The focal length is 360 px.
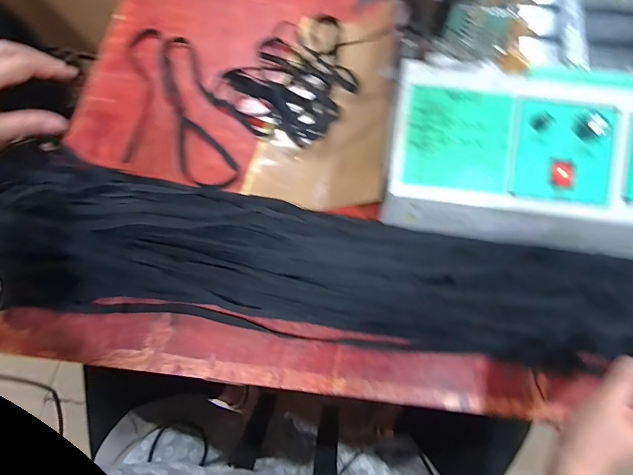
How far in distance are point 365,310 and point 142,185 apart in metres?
0.34

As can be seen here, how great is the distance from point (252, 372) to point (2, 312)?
1.074 ft

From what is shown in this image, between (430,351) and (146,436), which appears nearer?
(430,351)

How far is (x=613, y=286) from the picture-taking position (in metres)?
0.41

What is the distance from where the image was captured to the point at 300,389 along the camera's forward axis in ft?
1.50

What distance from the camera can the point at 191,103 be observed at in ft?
1.94

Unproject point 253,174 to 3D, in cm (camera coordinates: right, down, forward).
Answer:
(-9.3, -9.5, 55.4)

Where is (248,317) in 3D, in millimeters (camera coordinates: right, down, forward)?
(-87, 105, 483)

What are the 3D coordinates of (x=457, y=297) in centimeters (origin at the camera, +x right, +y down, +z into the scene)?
(17.1, 7.3, 42.4)

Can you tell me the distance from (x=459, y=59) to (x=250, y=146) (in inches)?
12.58

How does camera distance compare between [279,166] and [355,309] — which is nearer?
[355,309]

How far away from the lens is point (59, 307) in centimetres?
50.1

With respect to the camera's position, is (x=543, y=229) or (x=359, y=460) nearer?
(x=543, y=229)

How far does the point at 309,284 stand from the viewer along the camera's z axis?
18.07 inches

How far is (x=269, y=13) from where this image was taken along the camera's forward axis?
64.2 centimetres

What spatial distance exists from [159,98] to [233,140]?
141mm

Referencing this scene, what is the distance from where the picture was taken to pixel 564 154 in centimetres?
36.9

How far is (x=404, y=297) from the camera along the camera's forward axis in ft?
1.43

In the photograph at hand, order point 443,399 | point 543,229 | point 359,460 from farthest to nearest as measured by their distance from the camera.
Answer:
1. point 359,460
2. point 443,399
3. point 543,229

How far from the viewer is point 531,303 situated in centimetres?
42.4

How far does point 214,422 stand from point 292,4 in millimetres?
711

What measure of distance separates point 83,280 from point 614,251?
67.7cm

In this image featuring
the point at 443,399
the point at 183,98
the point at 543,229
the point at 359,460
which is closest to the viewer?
the point at 543,229
